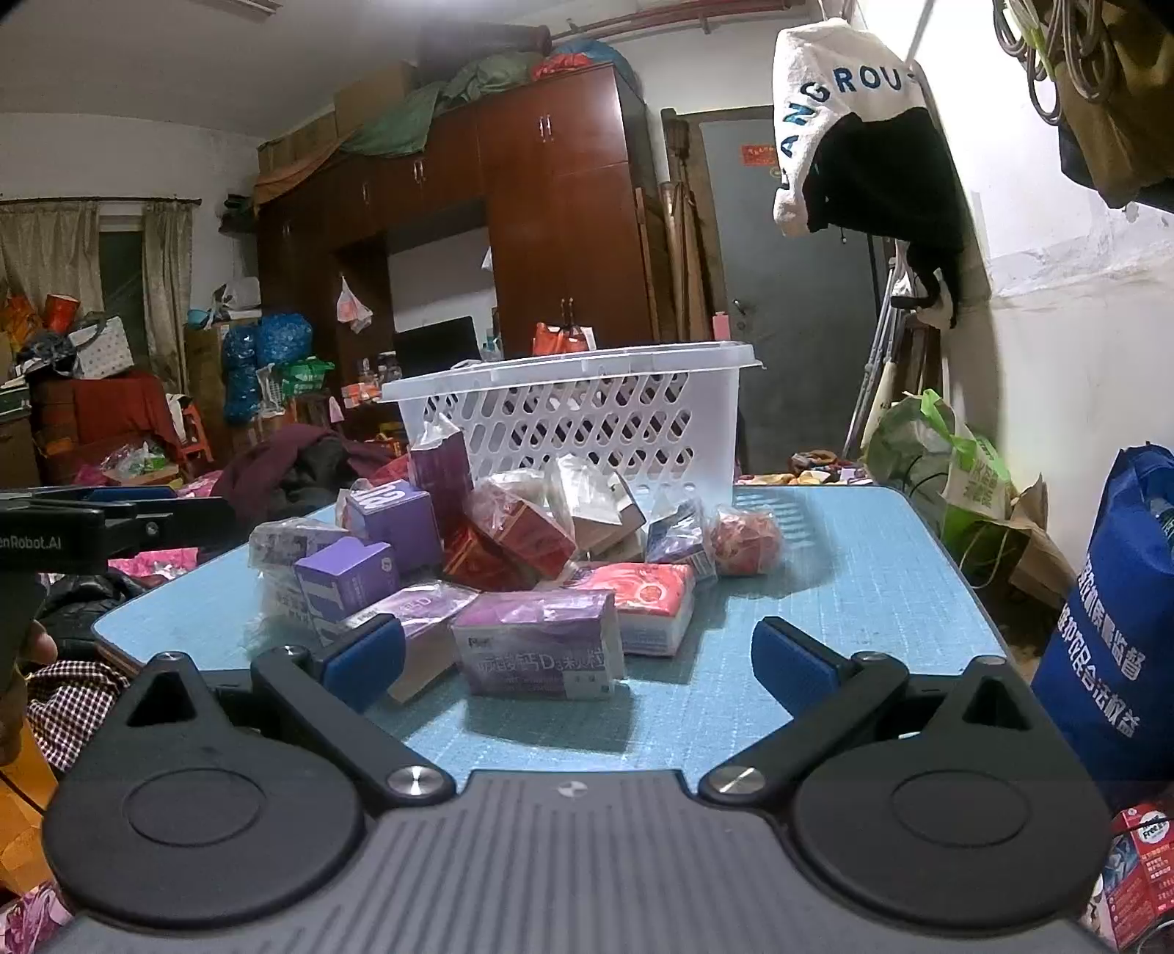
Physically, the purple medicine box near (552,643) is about 6.6cm in length.
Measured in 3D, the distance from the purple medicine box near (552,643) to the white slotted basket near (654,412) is 19.9cm.
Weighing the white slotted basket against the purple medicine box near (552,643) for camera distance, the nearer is the purple medicine box.
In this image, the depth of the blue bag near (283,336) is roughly 285.7cm.
